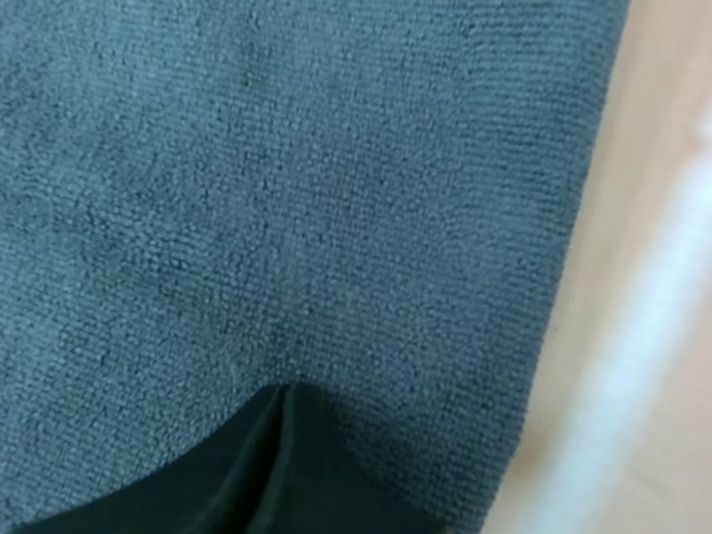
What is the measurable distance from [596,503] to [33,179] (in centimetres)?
16.7

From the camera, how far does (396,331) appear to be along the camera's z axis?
0.384 feet

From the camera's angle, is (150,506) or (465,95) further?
(465,95)

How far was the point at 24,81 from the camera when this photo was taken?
13.7 centimetres

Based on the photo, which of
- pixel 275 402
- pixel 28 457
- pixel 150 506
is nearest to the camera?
pixel 150 506

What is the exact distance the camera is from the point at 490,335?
112 millimetres

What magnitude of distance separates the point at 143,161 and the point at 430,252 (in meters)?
0.08

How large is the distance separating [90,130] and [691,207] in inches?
6.07

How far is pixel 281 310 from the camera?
121 millimetres

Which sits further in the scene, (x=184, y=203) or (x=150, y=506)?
(x=184, y=203)

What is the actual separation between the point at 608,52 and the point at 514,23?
0.88 inches

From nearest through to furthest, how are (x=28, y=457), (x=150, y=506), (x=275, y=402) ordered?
(x=150, y=506), (x=275, y=402), (x=28, y=457)

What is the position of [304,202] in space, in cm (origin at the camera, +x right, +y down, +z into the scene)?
(-1.3, -1.6, 12.3)

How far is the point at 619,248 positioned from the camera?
11.6 centimetres

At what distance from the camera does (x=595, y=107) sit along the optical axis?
0.11 meters

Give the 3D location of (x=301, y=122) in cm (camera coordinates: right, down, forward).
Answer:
(-1.4, -3.7, 12.5)

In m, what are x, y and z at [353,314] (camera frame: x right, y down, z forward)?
(-0.001, 0.011, 0.119)

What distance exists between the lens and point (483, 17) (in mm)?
118

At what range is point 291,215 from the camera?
0.404 ft

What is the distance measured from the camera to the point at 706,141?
115mm

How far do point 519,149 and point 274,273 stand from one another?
2.59 inches

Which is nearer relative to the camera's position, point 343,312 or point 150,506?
point 150,506

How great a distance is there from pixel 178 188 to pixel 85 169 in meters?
0.03
